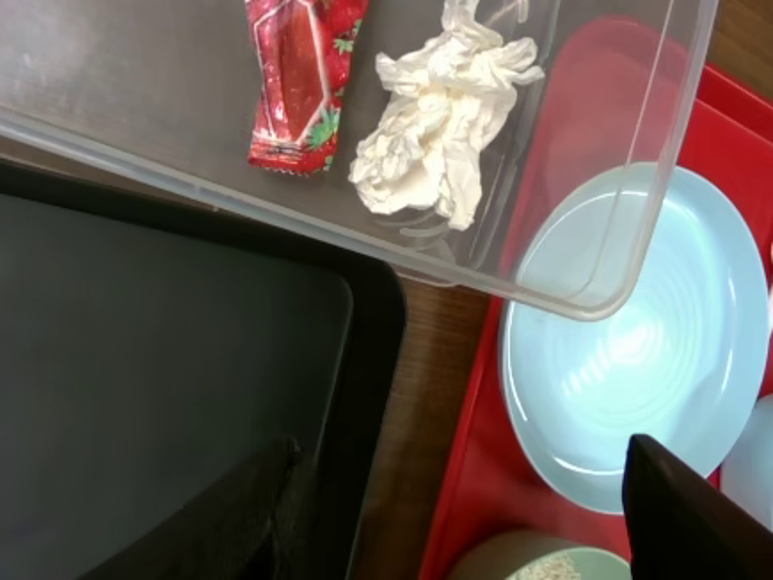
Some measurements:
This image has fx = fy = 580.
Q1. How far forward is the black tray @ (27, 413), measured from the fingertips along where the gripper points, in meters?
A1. 0.084 m

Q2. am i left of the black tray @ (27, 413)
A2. no

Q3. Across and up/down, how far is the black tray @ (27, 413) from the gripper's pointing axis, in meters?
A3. left by 0.153 m / down by 0.063 m

